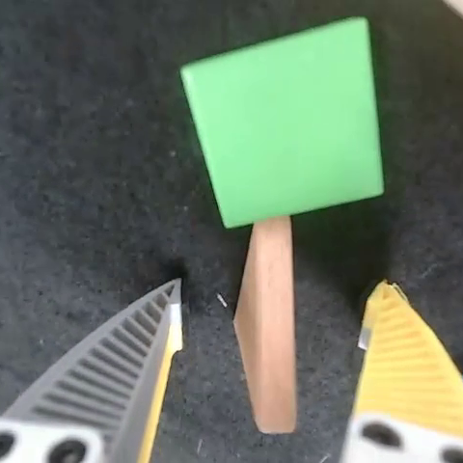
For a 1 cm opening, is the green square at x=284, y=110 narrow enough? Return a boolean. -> False
